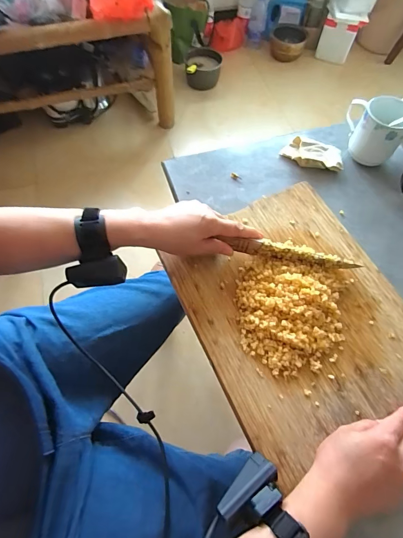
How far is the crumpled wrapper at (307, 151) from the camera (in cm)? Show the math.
Endpoints: (281, 148), (342, 168)
True size ≈ 11.5 cm
Size in pixels = √((342 − 281)² + (168 − 148)²) = 64 px
Focal length ≈ 320 px
Depth = focal length × true size / size in pixels = 320 × 11.5 / 64 = 57.5 cm
